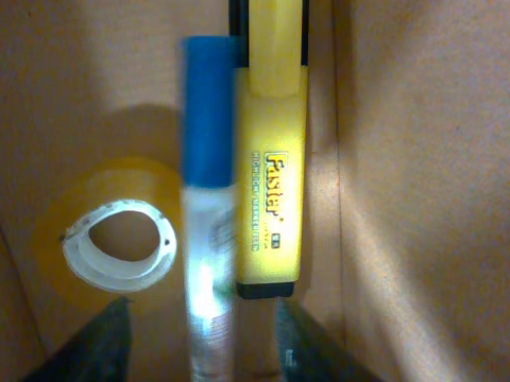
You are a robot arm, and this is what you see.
### How big is the sideways gap from the hand to the tape roll, and which way?
1.0 inches left

### How far must you still advance to be level with the tape roll?
1.6 inches

### The tape roll - up or down from the gripper's centerline in the wrist image?
Up

